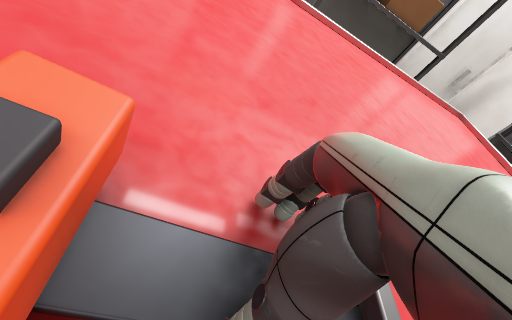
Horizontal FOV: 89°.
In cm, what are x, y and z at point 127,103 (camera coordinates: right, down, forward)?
(-7.1, -3.1, 14.4)

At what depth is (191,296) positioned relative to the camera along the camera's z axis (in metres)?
0.15

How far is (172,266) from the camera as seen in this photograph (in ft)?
0.50

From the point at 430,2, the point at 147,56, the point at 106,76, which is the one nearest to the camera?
the point at 106,76

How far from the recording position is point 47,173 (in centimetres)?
10.0

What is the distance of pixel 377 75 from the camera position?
0.98 m

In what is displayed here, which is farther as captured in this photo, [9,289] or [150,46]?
[150,46]

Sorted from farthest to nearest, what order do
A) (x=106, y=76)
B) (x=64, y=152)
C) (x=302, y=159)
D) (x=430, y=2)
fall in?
1. (x=430, y=2)
2. (x=106, y=76)
3. (x=302, y=159)
4. (x=64, y=152)

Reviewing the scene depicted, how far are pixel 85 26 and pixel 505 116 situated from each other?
4023 mm

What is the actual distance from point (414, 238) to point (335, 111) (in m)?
0.48

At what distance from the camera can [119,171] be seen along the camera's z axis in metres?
0.20

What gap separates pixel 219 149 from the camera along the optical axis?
27.2 cm

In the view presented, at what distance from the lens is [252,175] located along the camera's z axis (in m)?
0.27

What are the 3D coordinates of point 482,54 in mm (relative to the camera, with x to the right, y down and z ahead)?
(2339, -1090, 2685)

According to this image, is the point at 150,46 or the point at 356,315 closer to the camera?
the point at 356,315

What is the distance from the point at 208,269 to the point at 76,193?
9.1cm

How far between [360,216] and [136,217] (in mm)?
132

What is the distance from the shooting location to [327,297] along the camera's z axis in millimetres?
89

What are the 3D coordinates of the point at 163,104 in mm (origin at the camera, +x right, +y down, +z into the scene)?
(-97, -58, 271)

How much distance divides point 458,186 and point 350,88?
66.8 centimetres

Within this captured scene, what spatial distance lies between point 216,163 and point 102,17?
23.4 centimetres

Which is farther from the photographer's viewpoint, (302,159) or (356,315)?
(356,315)

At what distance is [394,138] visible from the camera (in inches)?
23.68
